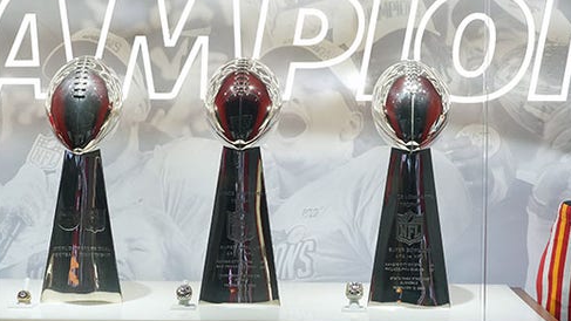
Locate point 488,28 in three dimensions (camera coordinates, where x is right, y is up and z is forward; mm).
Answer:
(420, 274, 2025)

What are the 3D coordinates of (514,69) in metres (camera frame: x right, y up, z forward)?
(0.47, 0.19, 2.03)

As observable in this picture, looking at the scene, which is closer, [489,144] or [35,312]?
[35,312]

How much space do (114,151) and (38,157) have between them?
0.17 m

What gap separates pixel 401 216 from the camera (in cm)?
183

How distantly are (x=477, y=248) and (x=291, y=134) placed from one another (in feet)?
1.51

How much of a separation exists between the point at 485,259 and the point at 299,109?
50 cm

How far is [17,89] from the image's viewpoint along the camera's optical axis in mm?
1935

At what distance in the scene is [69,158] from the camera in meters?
1.82

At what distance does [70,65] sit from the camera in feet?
5.97

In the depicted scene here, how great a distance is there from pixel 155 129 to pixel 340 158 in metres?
0.40

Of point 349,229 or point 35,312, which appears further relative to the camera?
point 349,229

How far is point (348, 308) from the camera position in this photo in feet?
5.90

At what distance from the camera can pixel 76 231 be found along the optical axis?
5.94 feet

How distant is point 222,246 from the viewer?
182 centimetres

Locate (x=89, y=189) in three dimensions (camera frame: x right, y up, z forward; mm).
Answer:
(-368, -54, 1812)

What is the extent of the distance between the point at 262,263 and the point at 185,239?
0.88 ft

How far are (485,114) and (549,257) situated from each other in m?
0.32

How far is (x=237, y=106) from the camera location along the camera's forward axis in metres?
1.78

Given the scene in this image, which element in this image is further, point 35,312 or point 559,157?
point 559,157

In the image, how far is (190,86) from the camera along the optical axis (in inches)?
80.6
